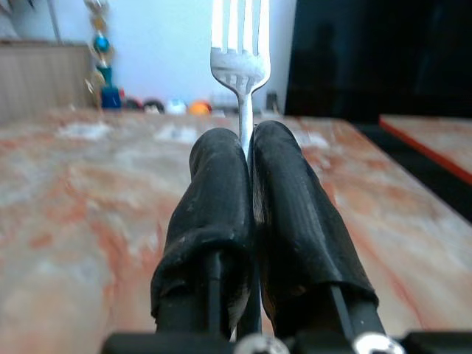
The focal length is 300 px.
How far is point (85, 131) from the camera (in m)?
0.716
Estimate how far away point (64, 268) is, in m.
0.295
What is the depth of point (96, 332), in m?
0.234
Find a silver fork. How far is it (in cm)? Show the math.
Position in the image: (241, 70)
Edge pixels: (215, 78), (268, 78)
Apparent size = 268 - 215 = 53 px
Physical size: about 2.1 cm
Distance from the camera = focal length * physical size / apparent size = 300 * 2.1 / 53 = 11.9 cm
